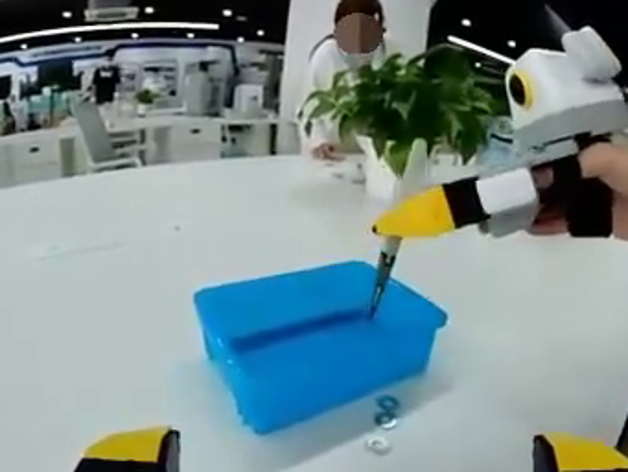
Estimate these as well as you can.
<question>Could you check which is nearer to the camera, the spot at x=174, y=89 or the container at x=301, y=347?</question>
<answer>container at x=301, y=347</answer>
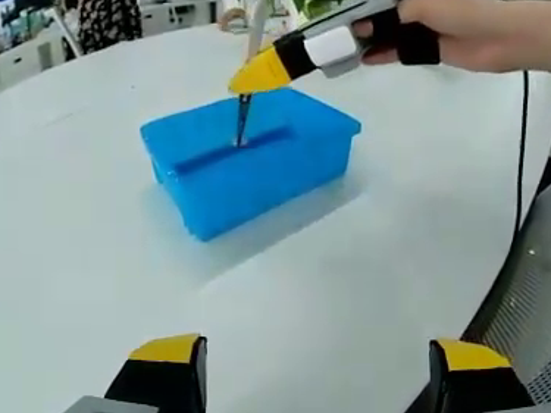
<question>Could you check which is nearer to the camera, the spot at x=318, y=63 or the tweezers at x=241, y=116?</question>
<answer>spot at x=318, y=63</answer>
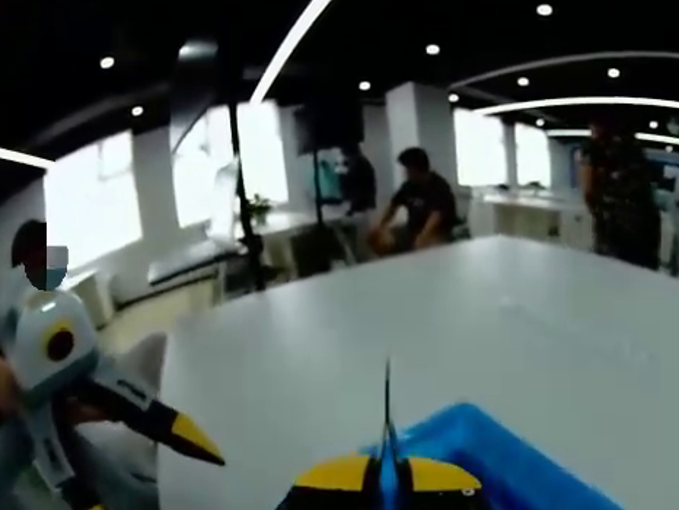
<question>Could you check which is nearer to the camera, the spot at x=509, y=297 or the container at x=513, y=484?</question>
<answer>container at x=513, y=484</answer>
